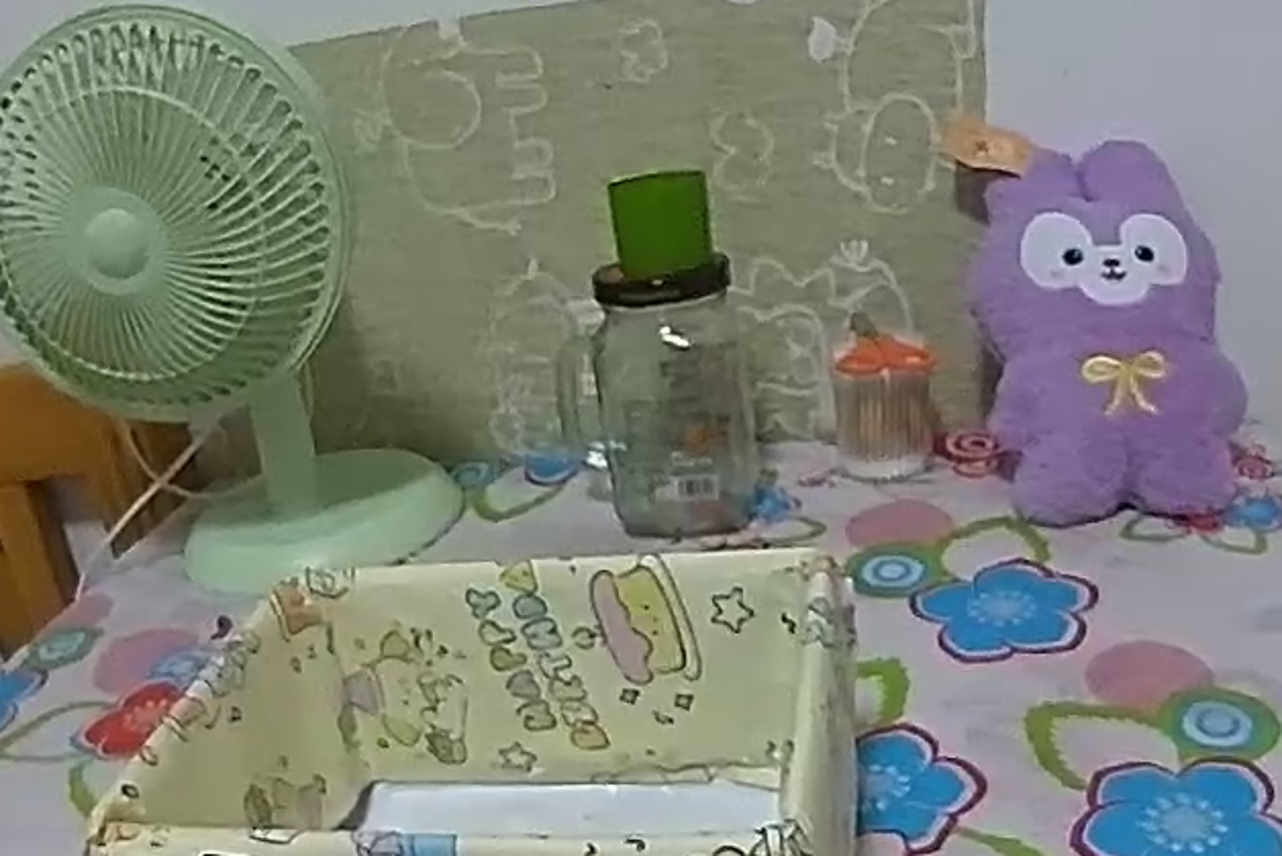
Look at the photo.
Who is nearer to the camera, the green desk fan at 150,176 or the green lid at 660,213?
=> green desk fan
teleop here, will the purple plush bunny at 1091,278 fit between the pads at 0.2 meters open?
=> Yes.
